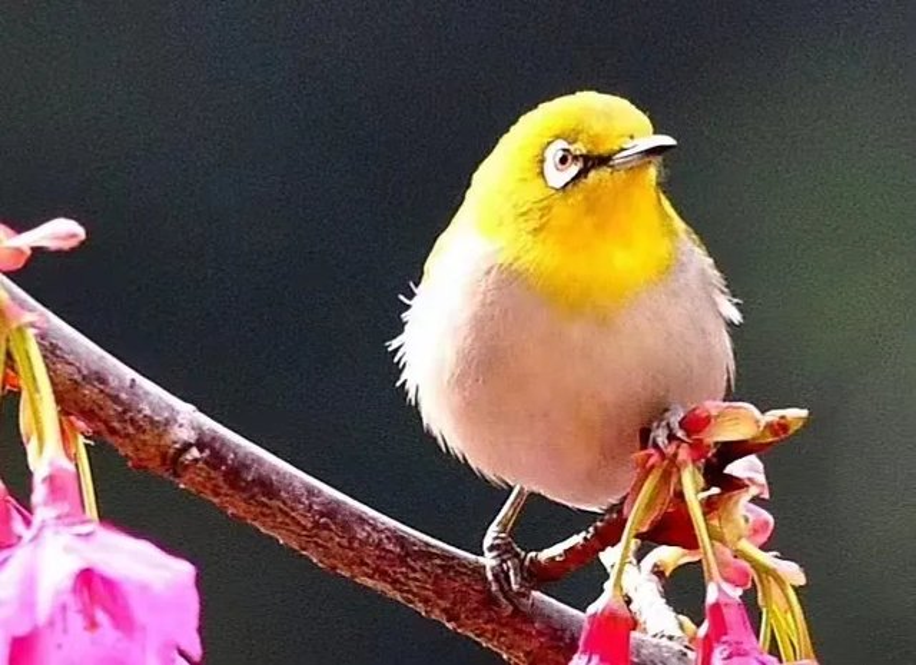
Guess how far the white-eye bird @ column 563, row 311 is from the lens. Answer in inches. 14.7 in
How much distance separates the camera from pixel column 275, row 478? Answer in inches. 12.8 in
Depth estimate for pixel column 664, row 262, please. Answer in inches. 15.3 in
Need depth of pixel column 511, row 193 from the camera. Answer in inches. 15.8 in
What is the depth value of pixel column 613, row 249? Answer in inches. 14.9 in
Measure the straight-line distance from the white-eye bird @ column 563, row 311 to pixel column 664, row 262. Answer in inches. 0.9 in
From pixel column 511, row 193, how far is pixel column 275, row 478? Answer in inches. 3.6 in
